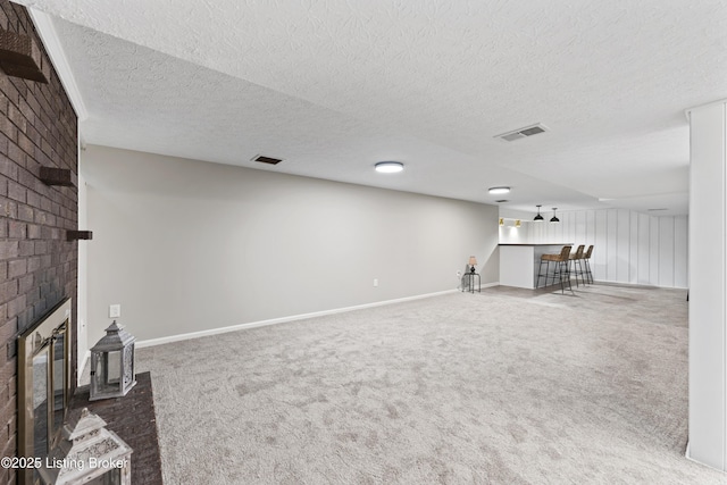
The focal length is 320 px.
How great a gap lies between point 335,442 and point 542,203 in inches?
309

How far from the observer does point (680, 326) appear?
4.47 meters

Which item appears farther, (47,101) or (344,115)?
(344,115)

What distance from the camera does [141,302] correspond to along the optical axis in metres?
3.56

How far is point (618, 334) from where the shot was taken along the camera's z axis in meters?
4.09

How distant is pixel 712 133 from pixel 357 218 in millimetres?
4246

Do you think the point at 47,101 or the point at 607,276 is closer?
the point at 47,101

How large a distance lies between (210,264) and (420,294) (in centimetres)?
410

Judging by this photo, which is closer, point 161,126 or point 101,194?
point 161,126

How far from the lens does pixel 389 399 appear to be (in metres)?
2.43

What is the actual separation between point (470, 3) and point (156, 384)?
3257mm

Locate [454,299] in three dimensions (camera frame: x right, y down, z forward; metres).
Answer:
(1.82, 1.13, 6.38)

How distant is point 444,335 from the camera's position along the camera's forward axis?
4.02m

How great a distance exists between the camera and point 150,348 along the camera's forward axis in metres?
3.51

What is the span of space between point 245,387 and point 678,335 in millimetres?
5128

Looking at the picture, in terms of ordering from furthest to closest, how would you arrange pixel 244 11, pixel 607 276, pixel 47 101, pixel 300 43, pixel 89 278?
1. pixel 607 276
2. pixel 89 278
3. pixel 47 101
4. pixel 300 43
5. pixel 244 11

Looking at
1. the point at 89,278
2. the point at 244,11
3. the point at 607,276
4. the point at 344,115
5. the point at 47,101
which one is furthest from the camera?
the point at 607,276

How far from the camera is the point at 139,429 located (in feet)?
5.67

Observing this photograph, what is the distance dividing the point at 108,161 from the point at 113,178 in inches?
7.0

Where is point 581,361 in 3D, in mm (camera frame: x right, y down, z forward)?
(2136, 1171, 3150)

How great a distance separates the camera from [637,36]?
3.99 feet

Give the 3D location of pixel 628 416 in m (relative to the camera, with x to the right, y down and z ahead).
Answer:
(1.82, 1.19, 2.20)

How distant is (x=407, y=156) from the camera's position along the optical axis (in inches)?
144
